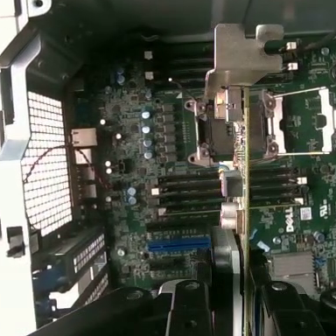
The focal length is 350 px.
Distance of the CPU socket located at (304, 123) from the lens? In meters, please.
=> 0.346
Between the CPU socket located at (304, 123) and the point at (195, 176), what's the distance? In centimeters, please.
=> 12.6
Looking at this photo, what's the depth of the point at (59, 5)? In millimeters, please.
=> 247
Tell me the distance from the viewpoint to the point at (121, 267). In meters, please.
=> 0.374
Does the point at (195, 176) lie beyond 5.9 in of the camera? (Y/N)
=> Y
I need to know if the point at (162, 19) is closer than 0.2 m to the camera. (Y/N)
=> N
